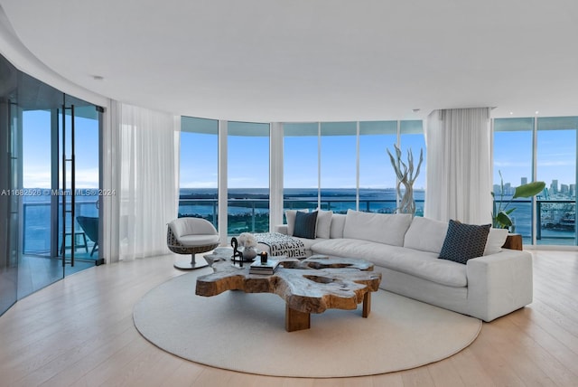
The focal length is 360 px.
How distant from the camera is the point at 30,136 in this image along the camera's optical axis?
3918 mm

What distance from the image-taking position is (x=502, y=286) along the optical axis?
3334 millimetres

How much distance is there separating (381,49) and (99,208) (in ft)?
15.3

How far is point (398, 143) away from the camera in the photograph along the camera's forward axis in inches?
291

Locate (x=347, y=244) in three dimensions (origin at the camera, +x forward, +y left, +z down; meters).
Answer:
(4.95, -0.81, 0.71)

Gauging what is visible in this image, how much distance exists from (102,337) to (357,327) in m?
2.09

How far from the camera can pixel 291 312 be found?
296cm

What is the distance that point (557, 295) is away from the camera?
4031mm

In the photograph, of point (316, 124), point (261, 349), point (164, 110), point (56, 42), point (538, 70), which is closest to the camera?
point (261, 349)

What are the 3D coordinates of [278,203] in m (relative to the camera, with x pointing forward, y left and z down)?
(7.53, 0.22, 0.22)

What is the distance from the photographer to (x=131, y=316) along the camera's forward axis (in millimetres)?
3311

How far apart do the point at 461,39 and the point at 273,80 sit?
2.10 m

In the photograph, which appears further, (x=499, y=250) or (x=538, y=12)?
(x=499, y=250)

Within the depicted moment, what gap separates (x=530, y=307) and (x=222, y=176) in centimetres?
540

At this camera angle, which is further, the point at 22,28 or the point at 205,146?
the point at 205,146

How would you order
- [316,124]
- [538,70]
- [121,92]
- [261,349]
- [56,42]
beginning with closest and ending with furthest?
[261,349], [56,42], [538,70], [121,92], [316,124]

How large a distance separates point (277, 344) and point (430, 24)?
2785mm

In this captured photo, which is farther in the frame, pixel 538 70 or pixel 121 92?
pixel 121 92

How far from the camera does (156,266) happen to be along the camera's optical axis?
541 cm

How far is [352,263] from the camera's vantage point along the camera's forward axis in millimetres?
3779

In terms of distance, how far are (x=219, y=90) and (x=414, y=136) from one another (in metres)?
4.43

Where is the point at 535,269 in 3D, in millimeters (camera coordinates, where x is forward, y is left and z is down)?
(5305, -3673, 1126)

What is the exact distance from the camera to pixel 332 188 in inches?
305
